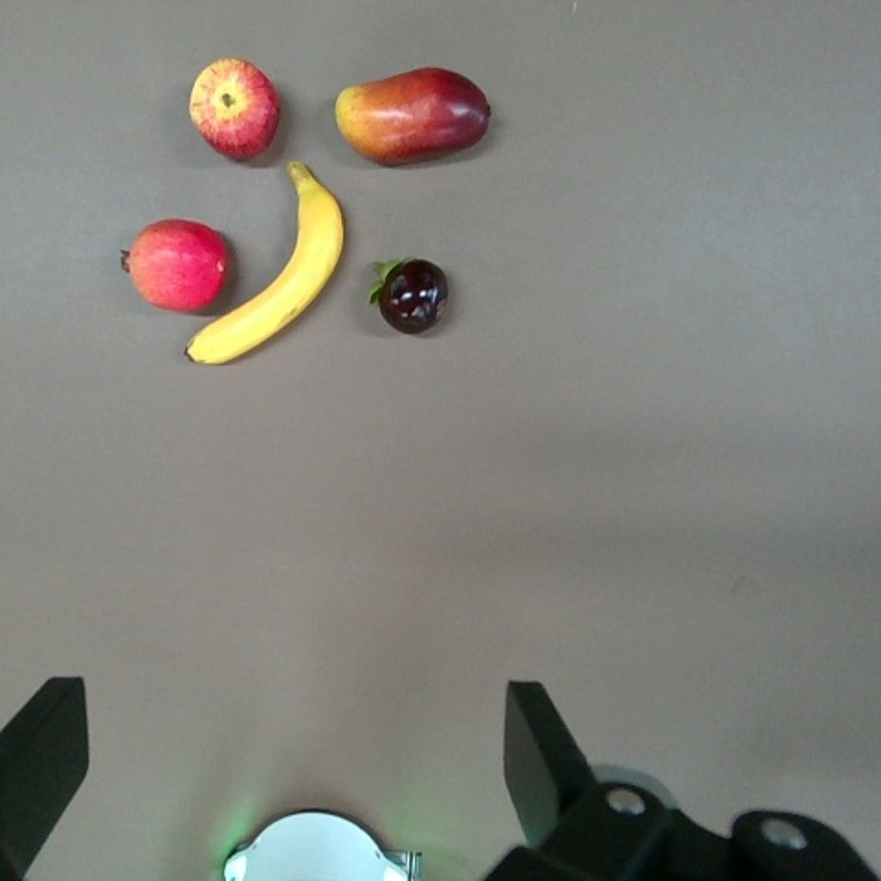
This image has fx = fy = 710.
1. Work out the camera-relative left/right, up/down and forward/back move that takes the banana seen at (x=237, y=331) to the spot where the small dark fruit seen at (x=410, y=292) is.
Right 14.5 cm / up 2.7 cm / back 3.0 cm.
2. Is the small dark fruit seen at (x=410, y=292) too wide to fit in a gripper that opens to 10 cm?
No.
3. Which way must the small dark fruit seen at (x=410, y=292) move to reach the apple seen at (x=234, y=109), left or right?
Left.
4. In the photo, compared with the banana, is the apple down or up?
Up.
